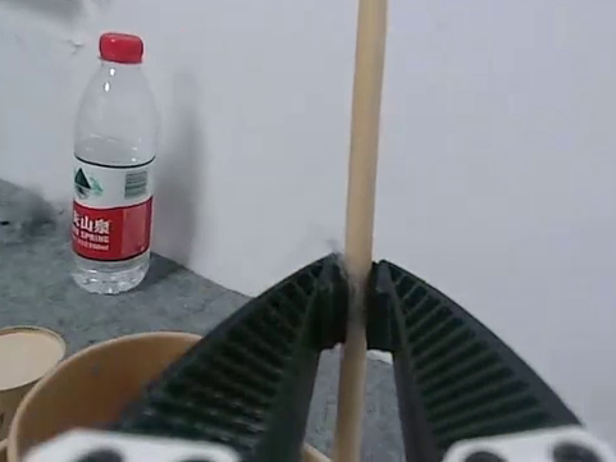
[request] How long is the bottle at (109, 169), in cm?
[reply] 22.4 cm
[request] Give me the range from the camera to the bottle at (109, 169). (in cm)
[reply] 48.2 cm
